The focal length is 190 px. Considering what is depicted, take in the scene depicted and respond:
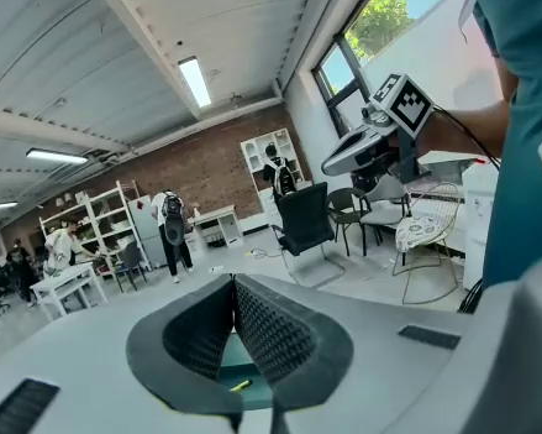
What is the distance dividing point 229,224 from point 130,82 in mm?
3391

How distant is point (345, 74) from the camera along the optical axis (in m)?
2.60

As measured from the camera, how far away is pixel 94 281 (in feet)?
7.08

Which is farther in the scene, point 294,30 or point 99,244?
point 99,244

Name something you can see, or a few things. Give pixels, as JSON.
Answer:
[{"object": "utility knife", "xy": [240, 385]}]

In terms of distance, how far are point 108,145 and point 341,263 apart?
497.7 centimetres

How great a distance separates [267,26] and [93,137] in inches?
149.67

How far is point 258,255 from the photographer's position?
3452 mm

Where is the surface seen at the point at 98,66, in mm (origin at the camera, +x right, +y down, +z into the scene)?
(-1946, -1702, 1108)

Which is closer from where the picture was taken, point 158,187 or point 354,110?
point 354,110

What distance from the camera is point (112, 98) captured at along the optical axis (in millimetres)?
1796

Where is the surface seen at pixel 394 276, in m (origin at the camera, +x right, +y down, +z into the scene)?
(1.325, 0.659, 1.895)

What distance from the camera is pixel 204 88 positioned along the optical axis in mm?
2234

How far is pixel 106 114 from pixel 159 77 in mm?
1255

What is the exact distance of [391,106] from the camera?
0.20 metres

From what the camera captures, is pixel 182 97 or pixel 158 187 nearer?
pixel 182 97

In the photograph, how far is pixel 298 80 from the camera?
3.20 meters

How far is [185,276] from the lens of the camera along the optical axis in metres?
3.23
